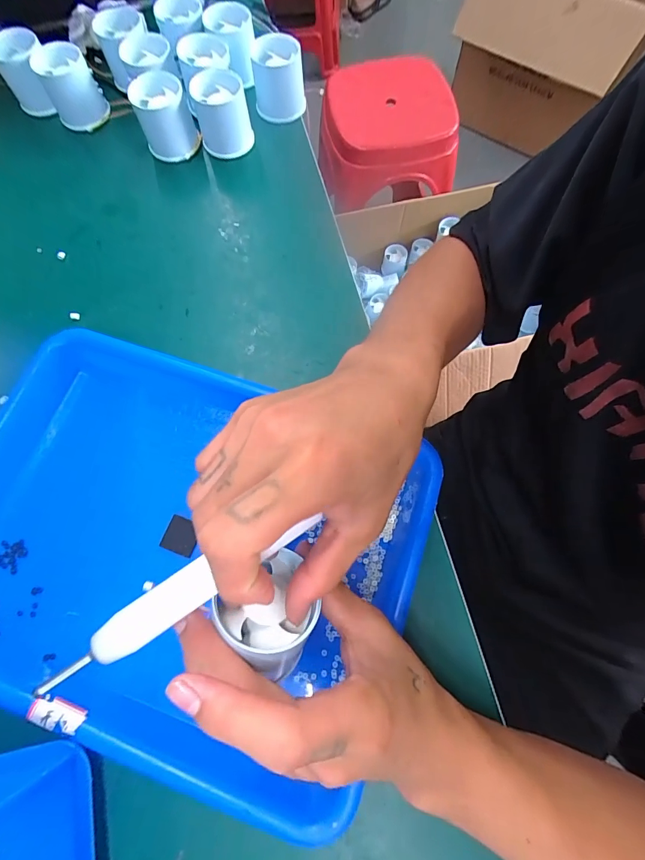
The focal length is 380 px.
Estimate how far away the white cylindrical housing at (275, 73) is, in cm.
41.7
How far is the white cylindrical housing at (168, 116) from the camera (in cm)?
40.0
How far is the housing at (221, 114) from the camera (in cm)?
40.2
